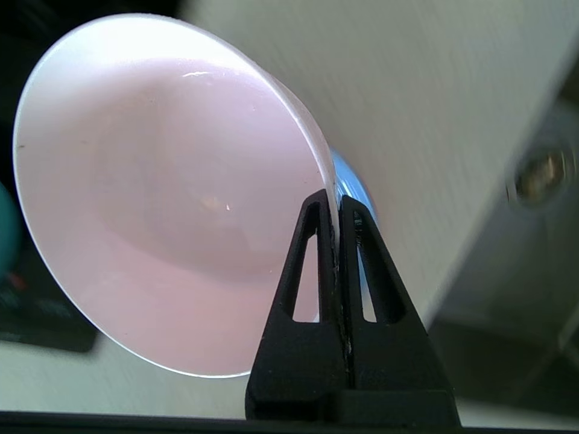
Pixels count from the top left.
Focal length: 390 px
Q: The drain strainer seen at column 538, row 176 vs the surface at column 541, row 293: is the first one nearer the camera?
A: Yes.
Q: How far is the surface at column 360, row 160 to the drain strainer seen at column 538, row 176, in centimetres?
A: ~44.1 cm
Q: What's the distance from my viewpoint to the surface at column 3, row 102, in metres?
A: Roughly 0.254 m.
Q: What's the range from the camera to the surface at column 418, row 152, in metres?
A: I'd say 0.322 m.
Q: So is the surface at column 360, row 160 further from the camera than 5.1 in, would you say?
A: Yes.
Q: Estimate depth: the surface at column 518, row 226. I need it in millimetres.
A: Approximately 636 mm.
